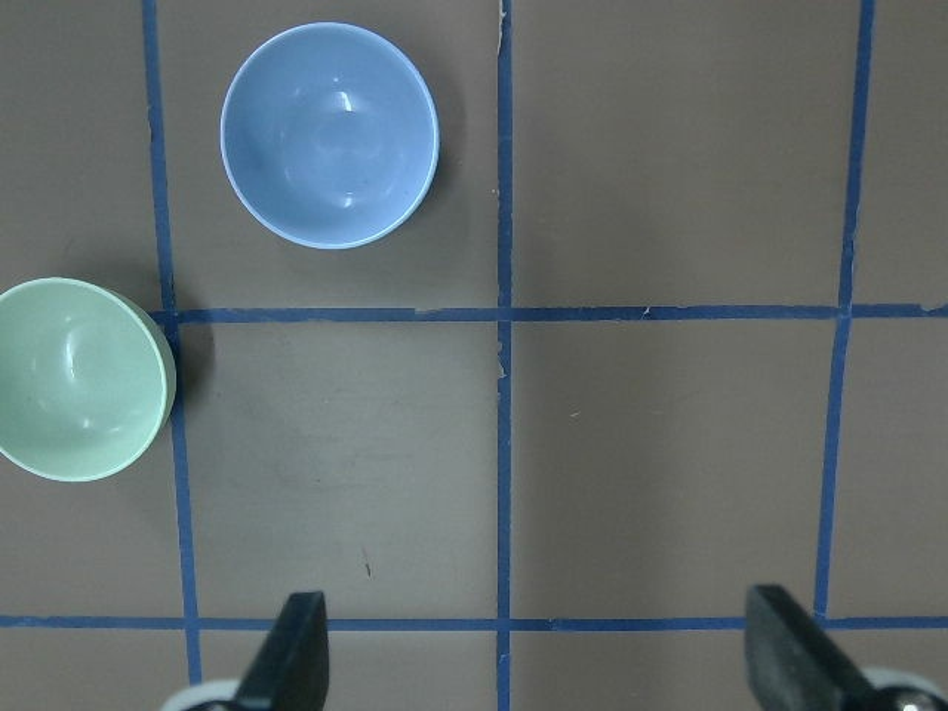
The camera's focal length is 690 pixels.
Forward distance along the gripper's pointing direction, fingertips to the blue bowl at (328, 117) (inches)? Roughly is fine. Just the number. 13
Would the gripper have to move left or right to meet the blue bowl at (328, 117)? left
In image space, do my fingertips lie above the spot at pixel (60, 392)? no
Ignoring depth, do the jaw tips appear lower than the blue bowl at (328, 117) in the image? yes
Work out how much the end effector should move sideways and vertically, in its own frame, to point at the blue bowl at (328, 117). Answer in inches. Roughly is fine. 5 left, 7 up
